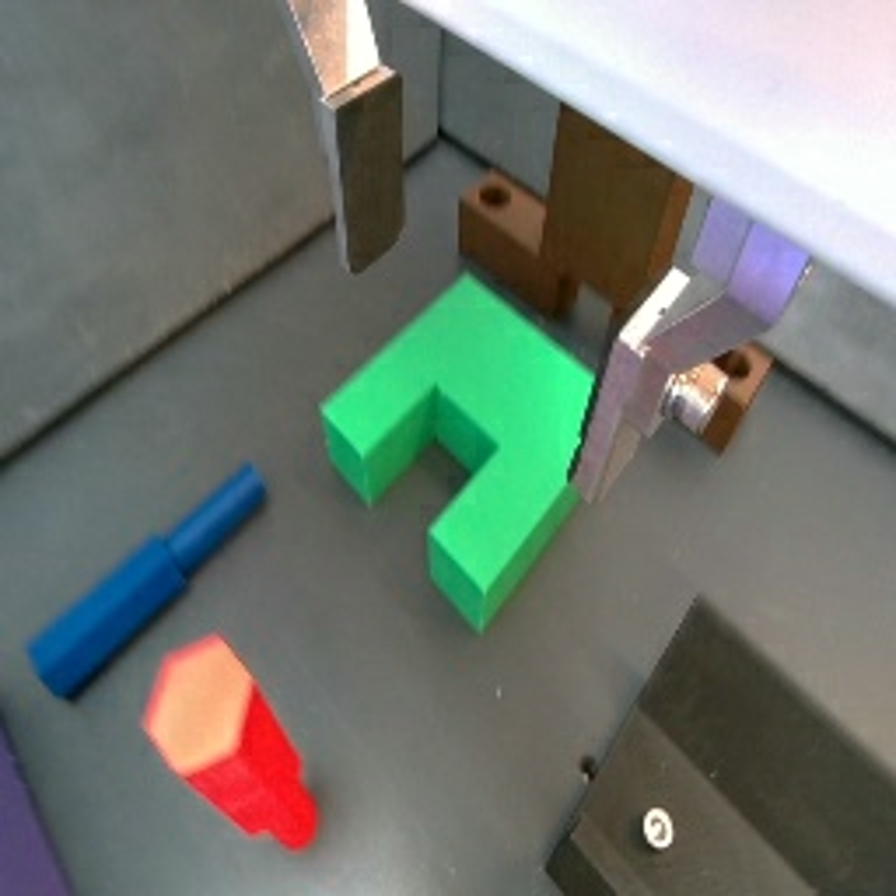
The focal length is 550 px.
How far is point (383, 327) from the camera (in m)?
0.32
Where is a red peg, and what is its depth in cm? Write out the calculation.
Position in the image: (208, 715)
Edges: (186, 782), (278, 724)
Apparent size = √((278 - 186)² + (782 - 724)²) = 109 px
Real size ≈ 2.5 cm
Distance from the camera = focal length · real size / apparent size = 550 · 2.5 / 109 = 12.6 cm
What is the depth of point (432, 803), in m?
0.20
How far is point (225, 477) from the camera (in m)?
0.27
